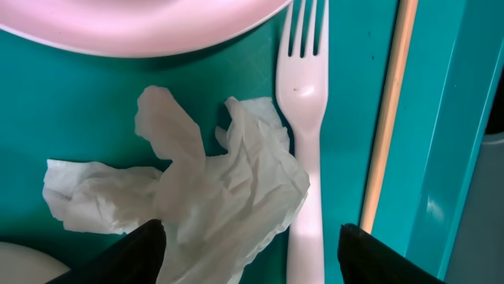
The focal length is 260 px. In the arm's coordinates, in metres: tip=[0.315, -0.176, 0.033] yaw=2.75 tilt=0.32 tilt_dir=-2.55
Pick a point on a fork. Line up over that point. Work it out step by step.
Fork: at (302, 71)
Where the gripper would land: (249, 233)
Gap right in the image ≈ 0.029 m
Gap up in the image ≈ 0.062 m
Image right, in the arm's axes = (cos(yaw), sin(yaw)) = (cos(2.75), sin(2.75)) = (-0.924, 0.382)
Image up, in the arm's axes = (-sin(yaw), cos(yaw)) = (-0.382, -0.924)
Move = gap right * image right + gap up * image up = 0.029 * (-0.924, 0.382) + 0.062 * (-0.382, -0.924) = (-0.050, -0.046) m
New position = tip + move = (0.315, -0.176) + (-0.050, -0.046) = (0.265, -0.222) m
Length of the move = sqrt((-0.050)^2 + (-0.046)^2) = 0.068 m
Lined up already (within 0.02 m)? 0.068 >= 0.02, so no
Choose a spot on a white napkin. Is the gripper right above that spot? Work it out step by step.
White napkin: at (224, 199)
Where the gripper would land: (249, 233)
Gap right in the image ≈ -0.009 m
Gap up in the image ≈ 0.010 m
Image right, in the arm's axes = (cos(yaw), sin(yaw)) = (cos(2.75), sin(2.75)) = (-0.924, 0.382)
Image up, in the arm's axes = (-sin(yaw), cos(yaw)) = (-0.382, -0.924)
Move = gap right * image right + gap up * image up = -0.009 * (-0.924, 0.382) + 0.010 * (-0.382, -0.924) = (0.004, -0.013) m
New position = tip + move = (0.315, -0.176) + (0.004, -0.013) = (0.319, -0.189) m
Length of the move = sqrt(0.004^2 + (-0.013)^2) = 0.014 m
Lined up (within 0.02 m)? 0.014 < 0.02, so yes
